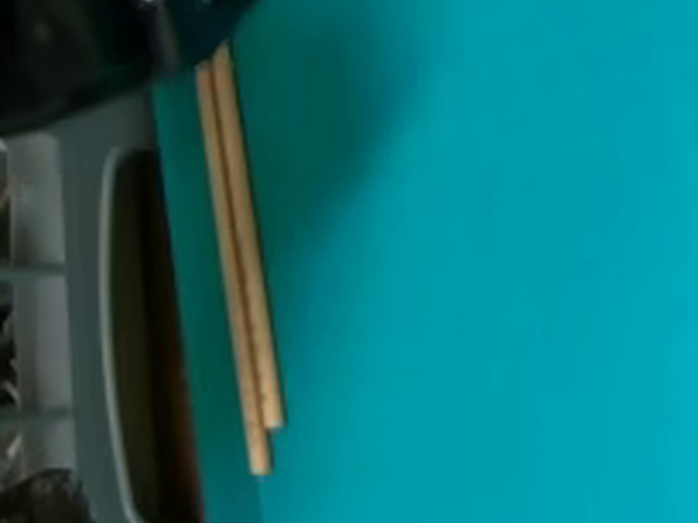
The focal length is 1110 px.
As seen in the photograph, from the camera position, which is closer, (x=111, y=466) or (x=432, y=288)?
(x=432, y=288)

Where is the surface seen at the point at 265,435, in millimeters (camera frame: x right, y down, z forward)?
(-29, 67, 463)

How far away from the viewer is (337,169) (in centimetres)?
44.4

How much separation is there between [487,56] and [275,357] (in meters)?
0.146

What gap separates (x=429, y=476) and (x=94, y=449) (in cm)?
12.5

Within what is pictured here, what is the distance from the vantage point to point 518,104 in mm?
398

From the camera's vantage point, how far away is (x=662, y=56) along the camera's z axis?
14.37 inches

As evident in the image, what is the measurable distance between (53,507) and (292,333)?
1.170ft

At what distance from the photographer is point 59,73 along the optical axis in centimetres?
30.7

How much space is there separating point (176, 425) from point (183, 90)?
136 mm

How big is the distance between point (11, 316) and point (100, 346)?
0.033 meters

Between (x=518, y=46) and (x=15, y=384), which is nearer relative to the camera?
(x=518, y=46)

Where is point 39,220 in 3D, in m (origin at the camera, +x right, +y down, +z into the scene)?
(-0.112, -0.017, 0.456)

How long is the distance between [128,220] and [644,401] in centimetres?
22.5

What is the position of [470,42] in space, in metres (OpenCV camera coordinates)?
(0.044, -0.081, 0.409)

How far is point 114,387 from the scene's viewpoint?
0.464 metres

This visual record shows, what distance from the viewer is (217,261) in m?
0.473

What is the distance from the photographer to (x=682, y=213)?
0.361 meters

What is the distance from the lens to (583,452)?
1.256 feet

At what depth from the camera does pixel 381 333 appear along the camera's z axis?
0.432 m
